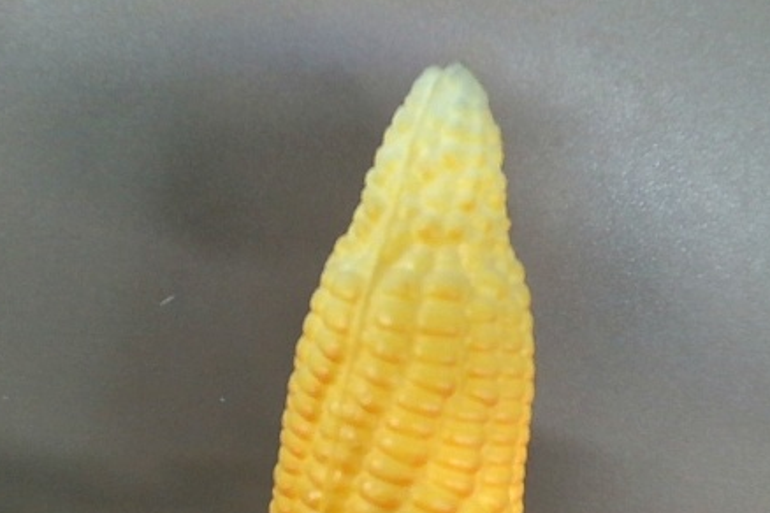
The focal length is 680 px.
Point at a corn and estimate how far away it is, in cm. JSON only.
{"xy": [410, 392], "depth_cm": 10.3}
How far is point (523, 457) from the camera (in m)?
0.11
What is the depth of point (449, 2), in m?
0.16
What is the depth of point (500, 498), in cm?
11.1
